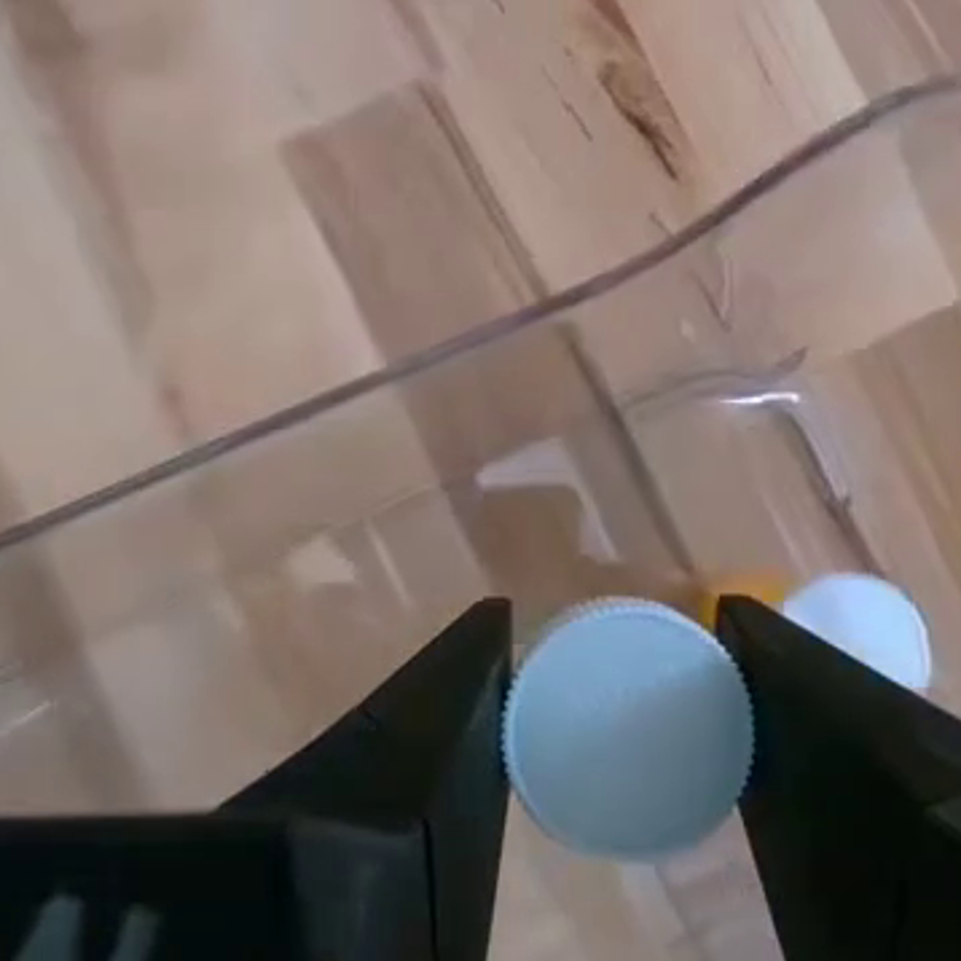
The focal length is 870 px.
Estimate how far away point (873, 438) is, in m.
0.203
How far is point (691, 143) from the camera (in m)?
0.205
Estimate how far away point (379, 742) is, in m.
0.068
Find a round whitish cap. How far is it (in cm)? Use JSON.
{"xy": [626, 731], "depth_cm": 8.8}
